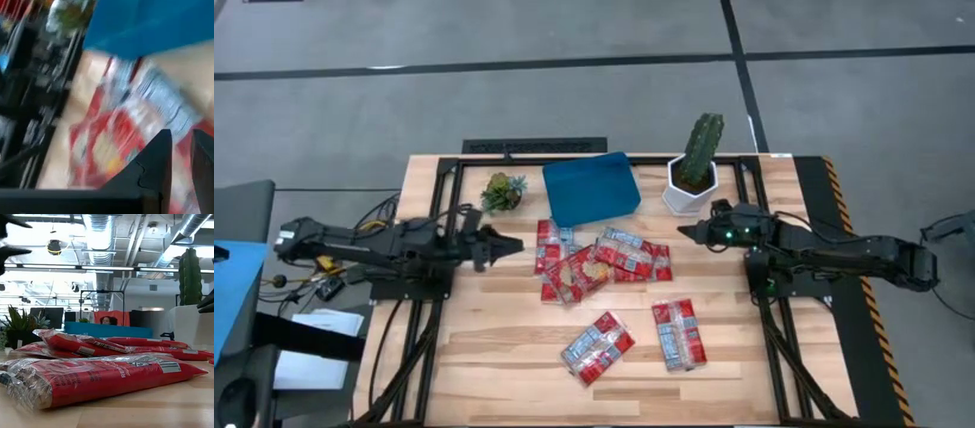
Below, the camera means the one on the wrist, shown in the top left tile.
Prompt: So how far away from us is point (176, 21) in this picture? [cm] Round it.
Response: 23 cm.

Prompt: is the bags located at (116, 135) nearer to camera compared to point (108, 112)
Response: Yes.

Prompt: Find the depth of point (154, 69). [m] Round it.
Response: 0.27 m.

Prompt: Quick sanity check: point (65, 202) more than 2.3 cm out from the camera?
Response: Yes.

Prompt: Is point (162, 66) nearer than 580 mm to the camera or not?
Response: Yes.

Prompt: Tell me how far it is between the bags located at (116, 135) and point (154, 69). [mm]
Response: 91 mm.

